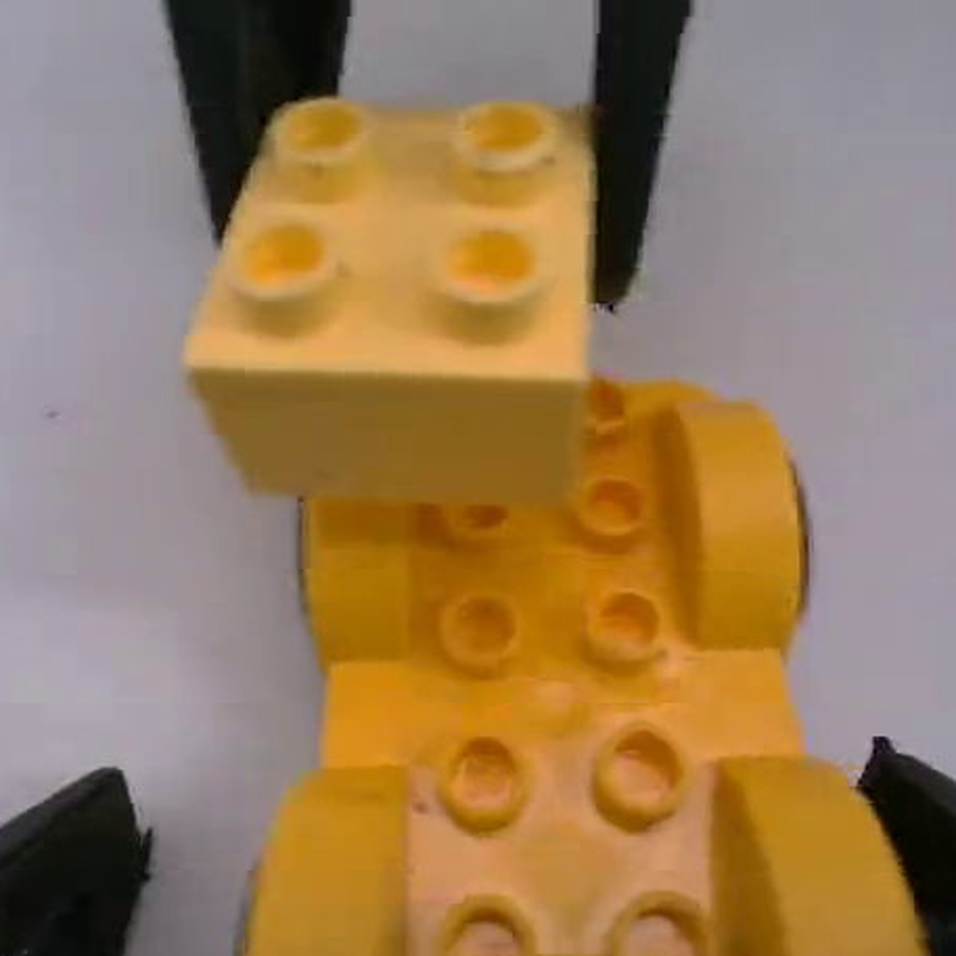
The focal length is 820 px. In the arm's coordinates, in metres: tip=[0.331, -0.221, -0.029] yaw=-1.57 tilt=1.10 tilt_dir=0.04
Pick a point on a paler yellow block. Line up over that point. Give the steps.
Paler yellow block: pixel (388, 339)
Spot straight below the gripper: (501, 806)
Gap right in the image: about -0.005 m
Gap up in the image: about 0.020 m
Image right, in the arm's axes = (cos(yaw), sin(yaw)) = (cos(-1.57), sin(-1.57)) = (0.001, -1.000)
Image up, in the arm's axes = (-sin(yaw), cos(yaw)) = (1.000, 0.001)
Move = gap right * image right + gap up * image up = -0.005 * (0.001, -1.000) + 0.020 * (1.000, 0.001) = (0.020, 0.005) m
New position = tip + move = (0.331, -0.221) + (0.020, 0.005) = (0.351, -0.216) m
Distance to move = sqrt(0.020^2 + 0.005^2) = 0.021 m
Lined up before the move (within 0.02 m)? 0.021 >= 0.02, so no
